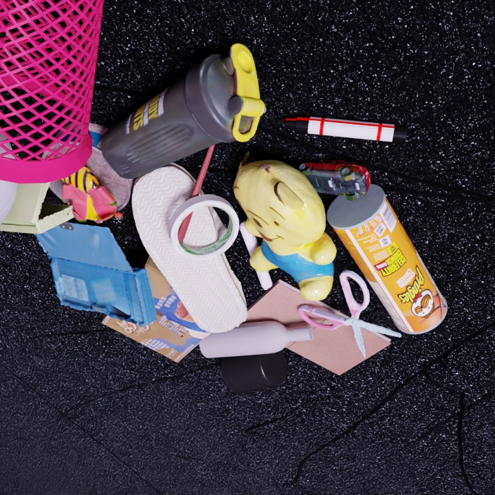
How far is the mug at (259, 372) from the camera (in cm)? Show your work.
Opposite edges: (222, 376), (289, 369)
Actual span parallel to the image plane ~ 11.8 cm
Span in pixels = sqrt((289 - 222)**2 + (376 - 369)**2) = 67 px
Focal length ~ 630 px
Depth = focal length * actual span / span in pixels = 630 * 11.8 / 67 = 111.0 cm
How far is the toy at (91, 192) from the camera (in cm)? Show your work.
Opposite edges: (83, 166), (119, 218)
Actual span parallel to the image plane ~ 8.4 cm
Span in pixels = sqrt((119 - 83)**2 + (218 - 166)**2) = 63 px
Depth = focal length * actual span / span in pixels = 630 * 8.4 / 63 = 84.0 cm
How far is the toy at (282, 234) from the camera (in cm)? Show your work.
Opposite edges: (272, 159), (305, 299)
Actual span parallel to the image plane ~ 18.1 cm
Span in pixels = sqrt((305 - 272)**2 + (299 - 159)**2) = 144 px
Depth = focal length * actual span / span in pixels = 630 * 18.1 / 144 = 79.2 cm
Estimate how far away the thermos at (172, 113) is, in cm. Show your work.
Opposite edges: (102, 156), (258, 84)
Actual span parallel to the image plane ~ 20.1 cm
Span in pixels = sqrt((258 - 102)**2 + (156 - 84)**2) = 172 px
Depth = focal length * actual span / span in pixels = 630 * 20.1 / 172 = 73.6 cm
